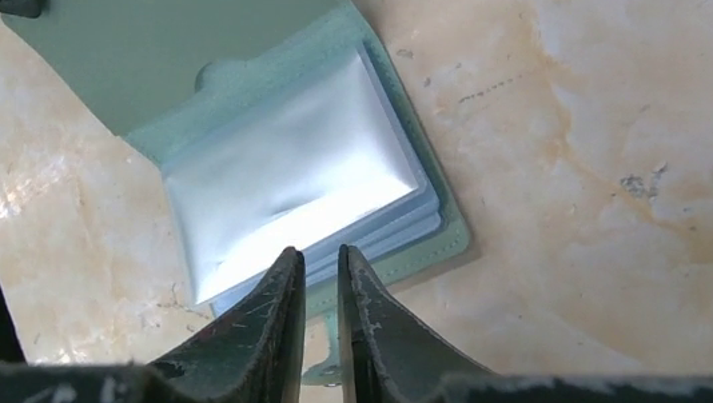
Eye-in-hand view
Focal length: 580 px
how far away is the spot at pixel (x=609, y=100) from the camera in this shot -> It's 18.1cm away.
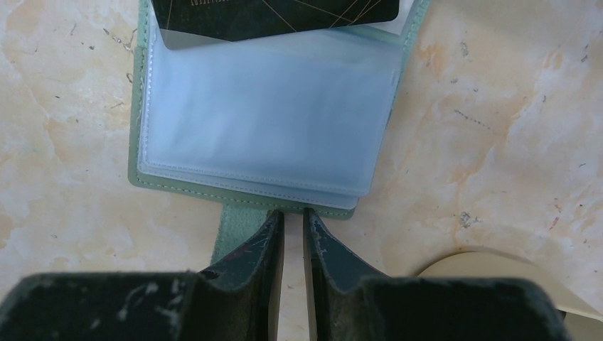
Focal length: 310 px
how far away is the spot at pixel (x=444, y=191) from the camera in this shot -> It's 15.6cm away.
